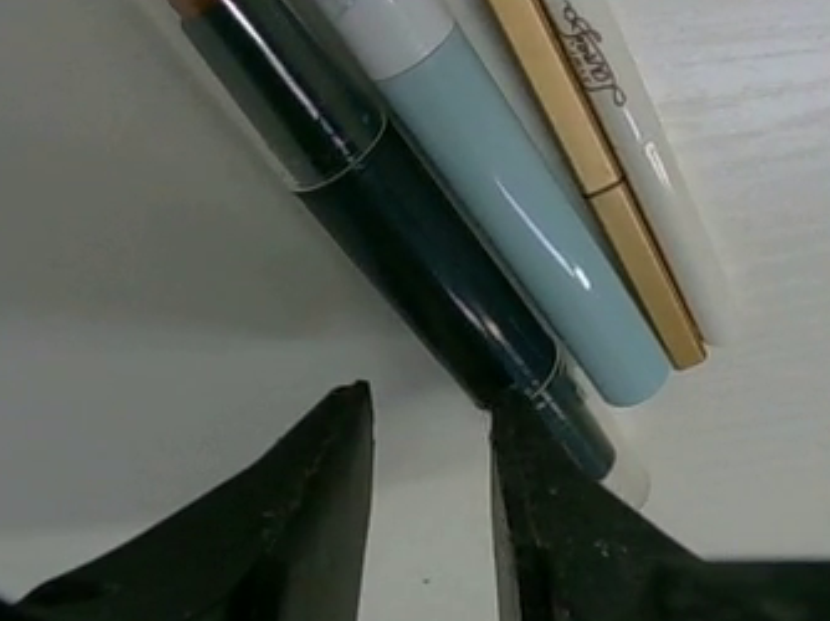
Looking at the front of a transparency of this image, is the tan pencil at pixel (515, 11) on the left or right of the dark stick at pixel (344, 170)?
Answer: right
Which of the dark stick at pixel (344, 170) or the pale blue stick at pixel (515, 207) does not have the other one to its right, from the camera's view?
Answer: the pale blue stick
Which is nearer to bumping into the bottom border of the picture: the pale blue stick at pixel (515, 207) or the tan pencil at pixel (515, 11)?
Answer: the pale blue stick
